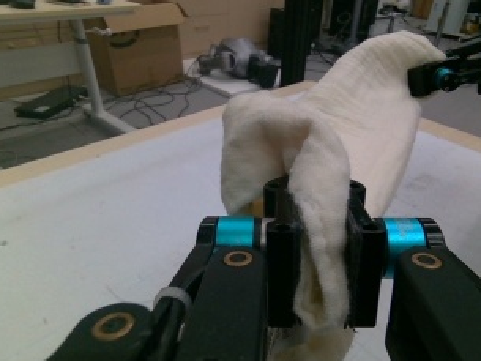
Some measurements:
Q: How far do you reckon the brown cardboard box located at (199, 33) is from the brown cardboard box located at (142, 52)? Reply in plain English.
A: I get 798 mm.
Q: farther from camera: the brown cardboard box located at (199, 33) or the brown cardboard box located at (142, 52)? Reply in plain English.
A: The brown cardboard box located at (199, 33) is further.
